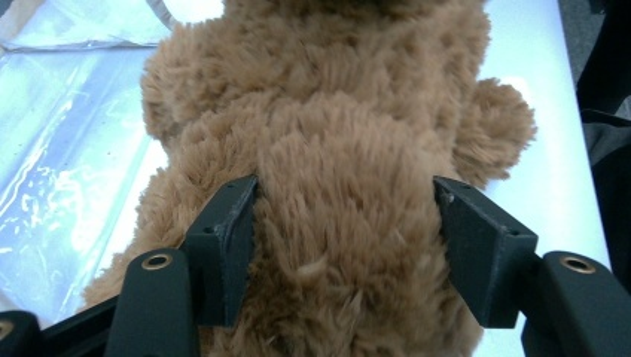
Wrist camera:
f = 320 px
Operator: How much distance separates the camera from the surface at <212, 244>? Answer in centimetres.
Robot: Close to 6.9 cm.
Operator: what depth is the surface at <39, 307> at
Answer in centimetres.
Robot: 19.9 cm or so.
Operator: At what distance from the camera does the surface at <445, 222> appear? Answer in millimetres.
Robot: About 90 mm.
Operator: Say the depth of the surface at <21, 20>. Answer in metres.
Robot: It's roughly 0.331 m from the lens.
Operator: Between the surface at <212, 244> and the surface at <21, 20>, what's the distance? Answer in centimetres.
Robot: Estimated: 42.3 cm.
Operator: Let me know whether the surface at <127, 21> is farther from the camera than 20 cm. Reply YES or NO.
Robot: YES
